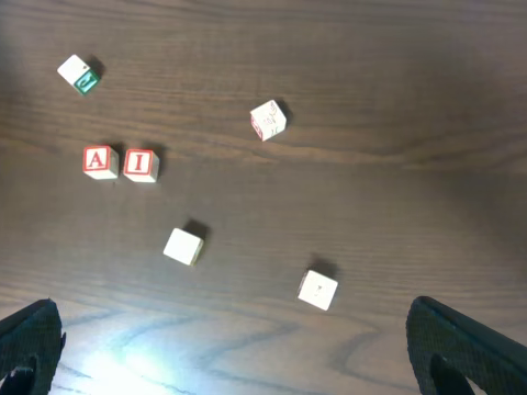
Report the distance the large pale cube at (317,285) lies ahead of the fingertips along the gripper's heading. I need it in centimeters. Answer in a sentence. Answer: The fingertips would draw level with the large pale cube at (317,285) after a forward move of 21.6 centimeters.
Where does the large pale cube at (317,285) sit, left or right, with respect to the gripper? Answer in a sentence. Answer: To bring the tool in line with the large pale cube at (317,285), nudge it right.
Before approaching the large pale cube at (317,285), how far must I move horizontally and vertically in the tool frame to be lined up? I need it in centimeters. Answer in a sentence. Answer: To line the gripper up with the large pale cube at (317,285) in its own frame, it should move 8.8 centimeters right and 15.9 centimeters down.
